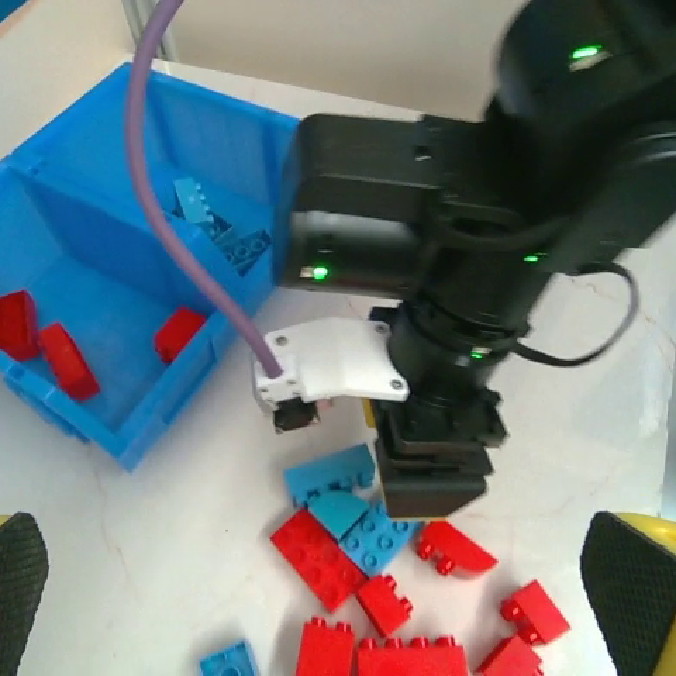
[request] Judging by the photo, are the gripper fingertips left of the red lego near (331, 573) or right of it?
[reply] left
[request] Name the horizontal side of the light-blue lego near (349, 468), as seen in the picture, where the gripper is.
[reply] left
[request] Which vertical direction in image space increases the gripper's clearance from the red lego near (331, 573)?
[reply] up
